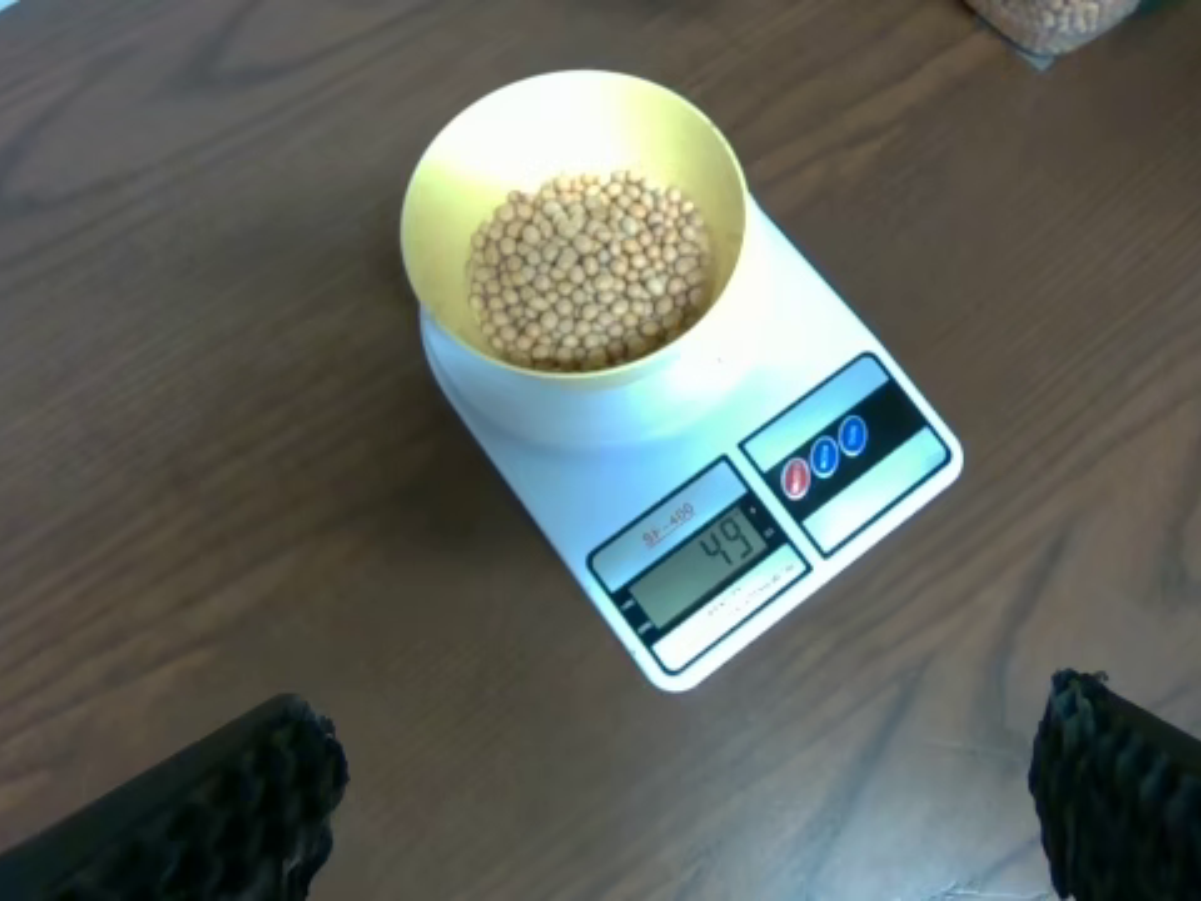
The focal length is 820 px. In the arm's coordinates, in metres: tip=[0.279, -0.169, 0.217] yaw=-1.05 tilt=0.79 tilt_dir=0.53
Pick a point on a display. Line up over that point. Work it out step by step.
Display: at (706, 544)
Where the gripper would land: (682, 735)
Error right in the image ≈ 0.007 m
Error up in the image ≈ 0.069 m
Image right, in the arm's axes = (cos(yaw), sin(yaw)) = (cos(-1.05), sin(-1.05)) = (0.498, -0.867)
Image up, in the arm's axes = (-sin(yaw), cos(yaw)) = (0.867, 0.498)
Move = error right × image right + error up × image up = 0.007 × (0.498, -0.867) + 0.069 × (0.867, 0.498) = (0.063, 0.028) m
Goal = tip + move = (0.279, -0.169) + (0.063, 0.028) = (0.342, -0.141) m
Length of the move = √(0.063² + 0.028²) = 0.069 m
Lined up already (within 0.02 m)? 0.069 ≥ 0.02, so no
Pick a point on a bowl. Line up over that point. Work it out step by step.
Bowl: at (444, 176)
Where the gripper would land: (682, 735)
Error right in the image ≈ -0.089 m
Error up in the image ≈ 0.188 m
Image right, in the arm's axes = (cos(yaw), sin(yaw)) = (cos(-1.05), sin(-1.05)) = (0.498, -0.867)
Image up, in the arm's axes = (-sin(yaw), cos(yaw)) = (0.867, 0.498)
Move = error right × image right + error up × image up = -0.089 × (0.498, -0.867) + 0.188 × (0.867, 0.498) = (0.119, 0.171) m
Goal = tip + move = (0.279, -0.169) + (0.119, 0.171) = (0.398, 0.002) m
Length of the move = √(0.119² + 0.171²) = 0.208 m
Lined up already (within 0.02 m)? 0.208 ≥ 0.02, so no
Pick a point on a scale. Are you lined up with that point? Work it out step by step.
Scale: at (791, 356)
Where the gripper would land: (682, 735)
Error right in the image ≈ 0.041 m
Error up in the image ≈ 0.145 m
Image right, in the arm's axes = (cos(yaw), sin(yaw)) = (cos(-1.05), sin(-1.05)) = (0.498, -0.867)
Image up, in the arm's axes = (-sin(yaw), cos(yaw)) = (0.867, 0.498)
Move = error right × image right + error up × image up = 0.041 × (0.498, -0.867) + 0.145 × (0.867, 0.498) = (0.146, 0.037) m
Goal = tip + move = (0.279, -0.169) + (0.146, 0.037) = (0.425, -0.132) m
Length of the move = √(0.146² + 0.037²) = 0.151 m
Lined up (within 0.02 m)? 0.151 ≥ 0.02, so no
